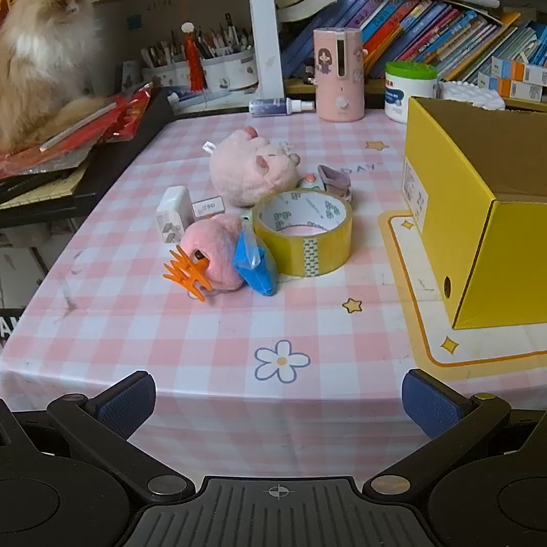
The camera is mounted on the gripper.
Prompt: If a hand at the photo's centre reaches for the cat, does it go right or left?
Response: left

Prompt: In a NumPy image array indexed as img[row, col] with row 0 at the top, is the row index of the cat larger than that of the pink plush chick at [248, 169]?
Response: no

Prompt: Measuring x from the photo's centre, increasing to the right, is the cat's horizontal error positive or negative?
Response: negative

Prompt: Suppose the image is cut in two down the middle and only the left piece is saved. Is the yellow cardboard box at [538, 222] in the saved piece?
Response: no

